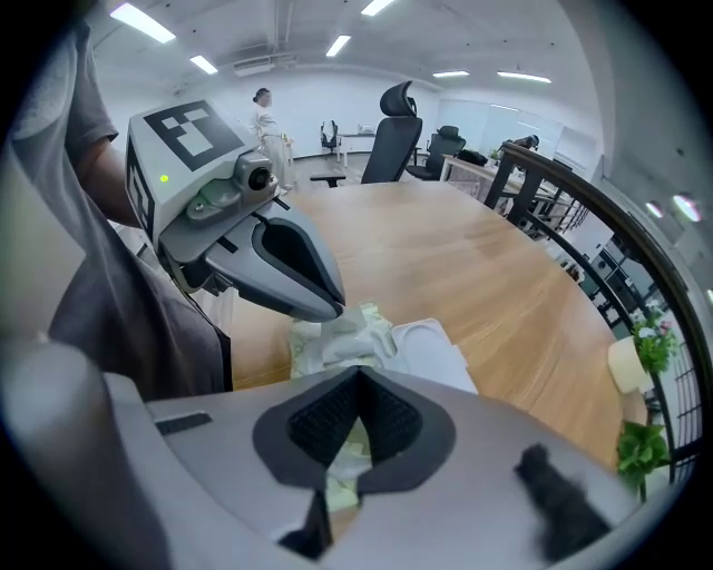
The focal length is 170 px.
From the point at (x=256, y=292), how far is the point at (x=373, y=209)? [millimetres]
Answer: roughly 405 millimetres
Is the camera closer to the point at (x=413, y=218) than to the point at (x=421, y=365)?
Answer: no
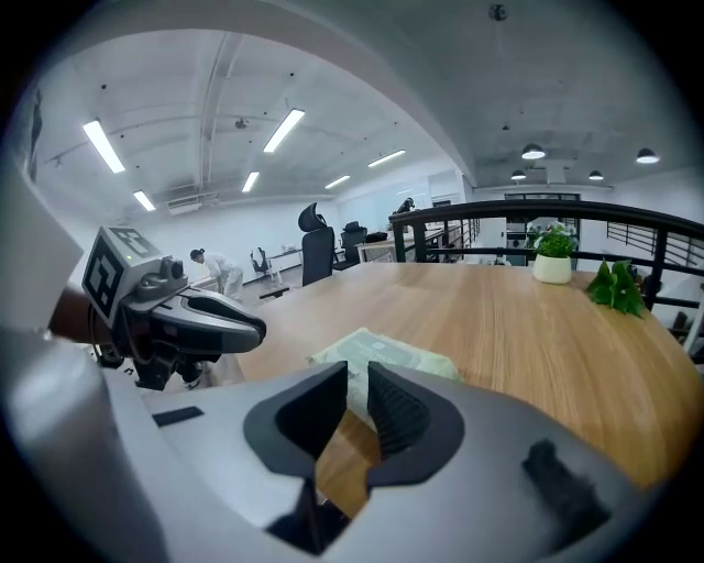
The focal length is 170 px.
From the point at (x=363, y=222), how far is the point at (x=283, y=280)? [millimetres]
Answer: roughly 3497 millimetres
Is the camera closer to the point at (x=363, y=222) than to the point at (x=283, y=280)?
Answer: no
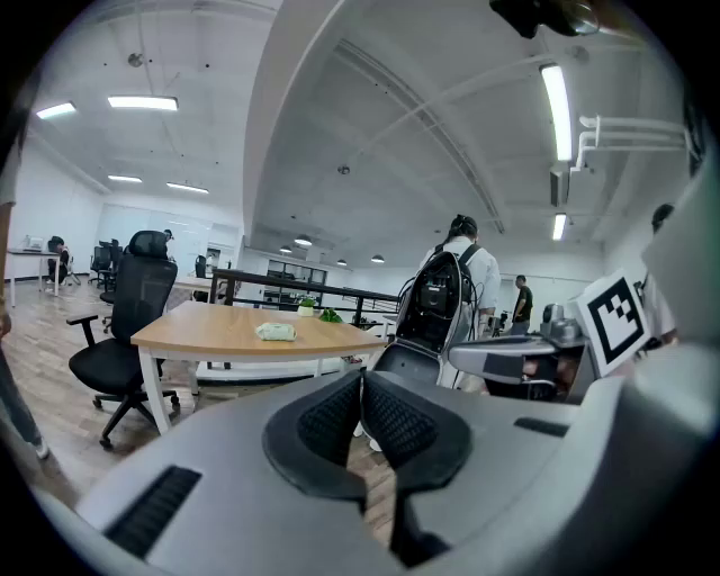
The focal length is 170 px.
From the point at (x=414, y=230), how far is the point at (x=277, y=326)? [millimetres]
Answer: roughly 5509 millimetres
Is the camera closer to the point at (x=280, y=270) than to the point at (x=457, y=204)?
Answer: no
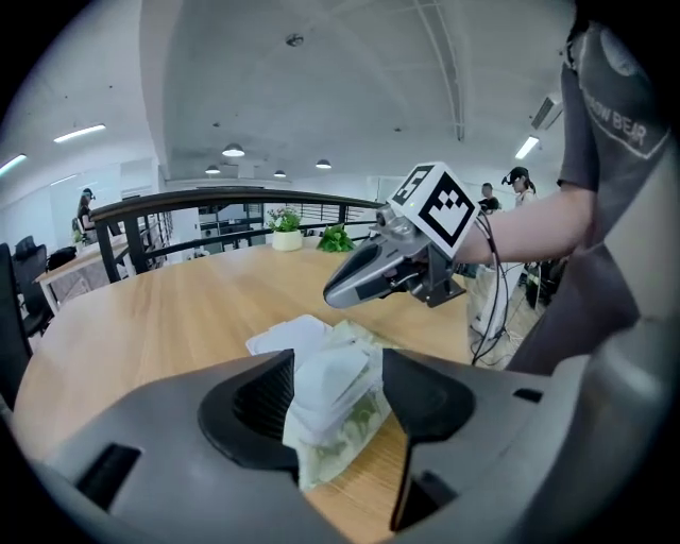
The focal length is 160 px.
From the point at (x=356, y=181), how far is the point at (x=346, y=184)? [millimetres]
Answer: roughly 364 millimetres
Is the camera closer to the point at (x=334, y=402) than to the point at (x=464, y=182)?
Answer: yes
